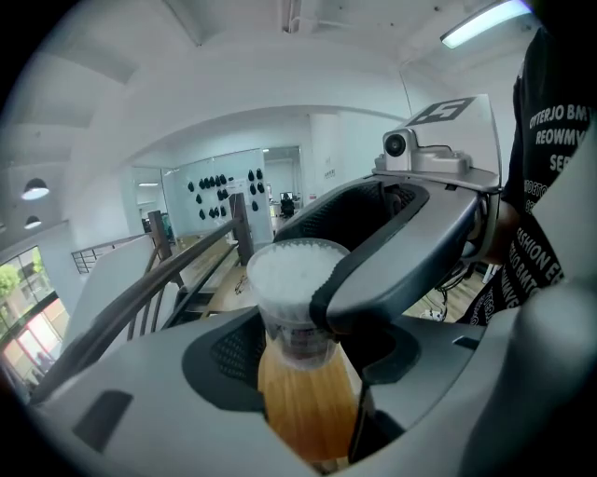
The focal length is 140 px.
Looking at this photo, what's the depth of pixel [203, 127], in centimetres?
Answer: Somewhere near 119.6 centimetres.
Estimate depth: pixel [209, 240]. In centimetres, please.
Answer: Somewhere near 83.2 centimetres.
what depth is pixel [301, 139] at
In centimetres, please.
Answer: 289.0 centimetres, roughly.
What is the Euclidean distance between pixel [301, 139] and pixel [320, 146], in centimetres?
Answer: Close to 97.7 centimetres.
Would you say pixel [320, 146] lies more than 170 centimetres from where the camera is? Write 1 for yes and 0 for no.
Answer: 1
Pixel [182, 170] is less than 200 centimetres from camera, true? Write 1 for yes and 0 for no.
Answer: 0
